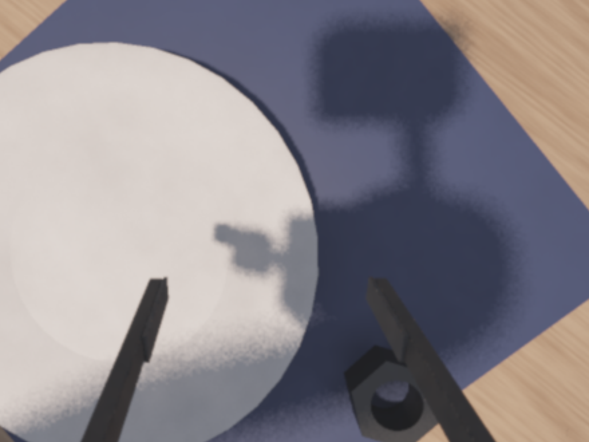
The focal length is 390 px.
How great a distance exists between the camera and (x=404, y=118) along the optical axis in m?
0.206

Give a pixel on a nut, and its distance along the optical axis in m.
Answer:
(394, 418), 0.207 m

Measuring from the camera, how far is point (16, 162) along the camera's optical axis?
7.31 inches

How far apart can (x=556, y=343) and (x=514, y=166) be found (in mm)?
93

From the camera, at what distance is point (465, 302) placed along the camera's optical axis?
0.215m

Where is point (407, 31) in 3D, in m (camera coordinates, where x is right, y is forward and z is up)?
(0.055, 0.203, 0.094)

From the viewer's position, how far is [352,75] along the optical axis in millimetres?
203

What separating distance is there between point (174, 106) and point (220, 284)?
93 mm

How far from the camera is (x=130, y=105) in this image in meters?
0.185

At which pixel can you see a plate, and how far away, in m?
(86, 235), 0.195 m

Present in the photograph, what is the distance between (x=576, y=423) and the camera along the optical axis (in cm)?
22.5

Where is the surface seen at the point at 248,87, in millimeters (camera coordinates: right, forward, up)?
(-24, 199, 68)

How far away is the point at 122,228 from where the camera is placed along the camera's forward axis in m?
0.196

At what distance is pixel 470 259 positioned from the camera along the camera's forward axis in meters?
0.214

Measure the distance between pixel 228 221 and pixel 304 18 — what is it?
0.360ft

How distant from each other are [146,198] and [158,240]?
0.022 metres
